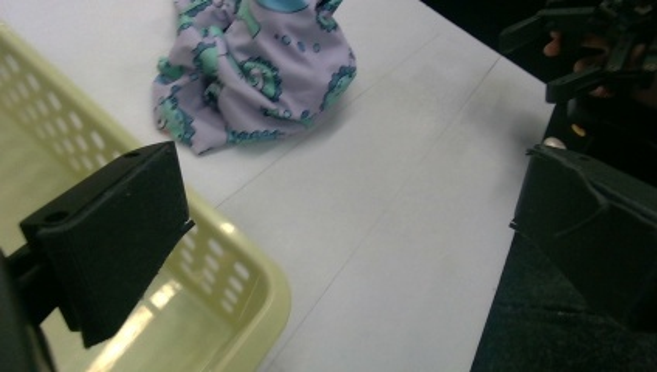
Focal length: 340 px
Question: Please report the distance between the lens and the surface at (578, 265).
Answer: I'd say 2.9 in.

Question: Please report the distance between the lens and the surface at (423, 310).
Answer: I'd say 9.4 in.

Question: Please report the distance between the lens and the surface at (628, 129).
Answer: I'd say 13.0 in.

Question: Please report the distance between the lens and the surface at (414, 41).
Answer: I'd say 18.3 in.

Question: Please report the distance between the lens and the surface at (487, 106).
Answer: I'd say 17.0 in.

Question: Please report the distance between the lens and the surface at (639, 81).
Answer: I'd say 10.9 in.

Question: Give the depth of the surface at (330, 335) relative to the camera.
Answer: About 8.2 in from the camera.

